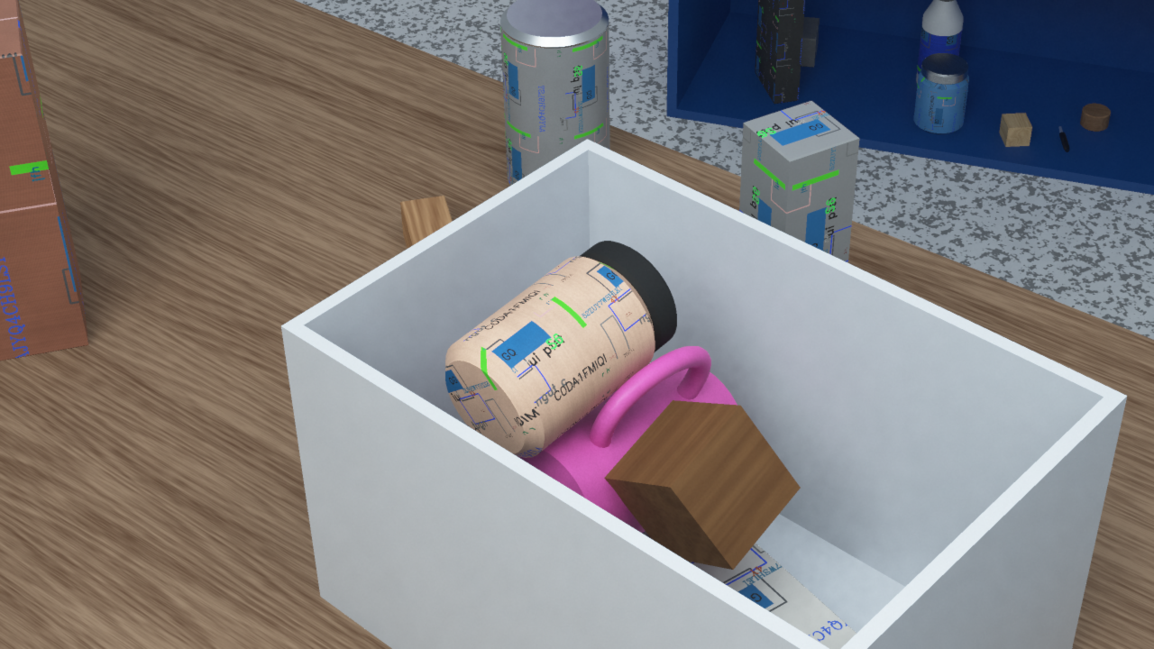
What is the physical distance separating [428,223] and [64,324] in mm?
221

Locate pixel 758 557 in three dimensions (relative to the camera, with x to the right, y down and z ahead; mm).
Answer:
(86, 111, 885)

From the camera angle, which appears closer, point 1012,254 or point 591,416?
point 591,416

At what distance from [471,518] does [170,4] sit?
745 mm

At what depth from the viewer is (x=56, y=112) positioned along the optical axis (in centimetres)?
128.3

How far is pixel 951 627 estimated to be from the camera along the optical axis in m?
0.724

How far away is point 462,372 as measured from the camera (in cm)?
80.3

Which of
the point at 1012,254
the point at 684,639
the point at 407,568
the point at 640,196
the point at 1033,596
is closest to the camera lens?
the point at 684,639

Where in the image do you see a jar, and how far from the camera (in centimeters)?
[560, 348], 79.5 centimeters

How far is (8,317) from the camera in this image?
1053 mm

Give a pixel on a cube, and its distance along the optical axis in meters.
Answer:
(703,482), 0.792 meters

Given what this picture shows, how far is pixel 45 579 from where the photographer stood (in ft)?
3.062

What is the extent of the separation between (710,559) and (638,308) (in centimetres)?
11.3

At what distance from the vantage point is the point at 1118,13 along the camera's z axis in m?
2.613

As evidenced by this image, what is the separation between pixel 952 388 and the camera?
82.8cm

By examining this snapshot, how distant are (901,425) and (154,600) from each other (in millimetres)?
374

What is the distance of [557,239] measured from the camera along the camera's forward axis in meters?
0.935

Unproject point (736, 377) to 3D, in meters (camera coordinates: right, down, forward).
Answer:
(0.079, 0.026, 0.928)

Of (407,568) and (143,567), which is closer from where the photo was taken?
(407,568)
